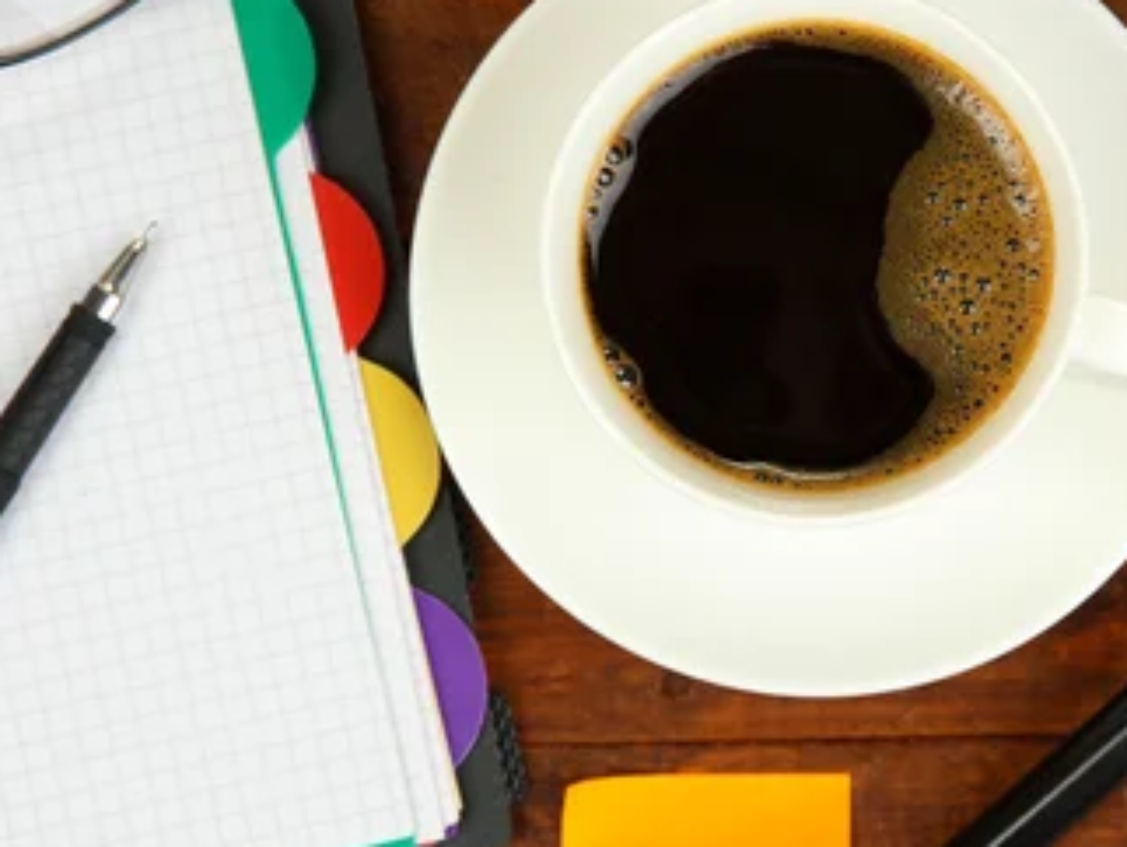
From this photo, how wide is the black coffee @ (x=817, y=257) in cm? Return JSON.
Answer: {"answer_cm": 8.0}
